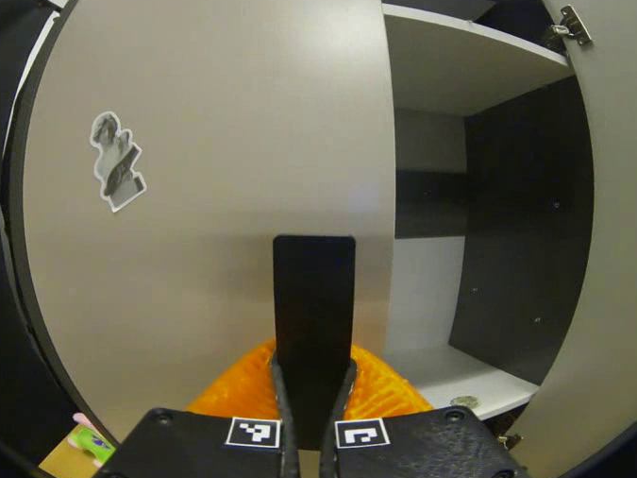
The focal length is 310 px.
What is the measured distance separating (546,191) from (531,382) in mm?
269

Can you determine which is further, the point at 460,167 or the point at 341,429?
the point at 460,167

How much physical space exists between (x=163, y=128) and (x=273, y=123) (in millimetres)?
64

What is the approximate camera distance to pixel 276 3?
0.439ft

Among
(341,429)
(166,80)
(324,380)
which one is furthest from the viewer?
(166,80)

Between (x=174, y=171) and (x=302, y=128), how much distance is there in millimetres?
75

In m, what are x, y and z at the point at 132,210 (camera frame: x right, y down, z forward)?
(-0.105, -0.016, 0.146)

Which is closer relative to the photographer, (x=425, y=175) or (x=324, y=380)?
(x=324, y=380)

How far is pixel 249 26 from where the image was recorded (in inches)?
5.32

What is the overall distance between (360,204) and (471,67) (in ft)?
0.797

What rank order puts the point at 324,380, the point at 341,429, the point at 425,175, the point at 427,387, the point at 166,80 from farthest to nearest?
the point at 425,175, the point at 427,387, the point at 166,80, the point at 324,380, the point at 341,429

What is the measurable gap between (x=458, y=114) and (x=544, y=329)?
386 mm

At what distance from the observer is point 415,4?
0.287 meters

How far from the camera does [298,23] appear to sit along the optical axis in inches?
5.40

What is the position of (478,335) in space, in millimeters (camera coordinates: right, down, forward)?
(255, 183, 415)

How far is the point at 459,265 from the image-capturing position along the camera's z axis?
1.593ft

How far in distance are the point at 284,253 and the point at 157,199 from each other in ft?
0.286

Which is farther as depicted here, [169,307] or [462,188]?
[462,188]

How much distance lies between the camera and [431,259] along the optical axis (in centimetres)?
48.0

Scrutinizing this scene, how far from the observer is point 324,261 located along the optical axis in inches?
4.52

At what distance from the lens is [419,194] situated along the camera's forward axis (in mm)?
457

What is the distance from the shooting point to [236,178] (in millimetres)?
149

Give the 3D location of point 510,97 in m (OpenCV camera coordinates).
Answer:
(0.261, -0.206, 0.304)
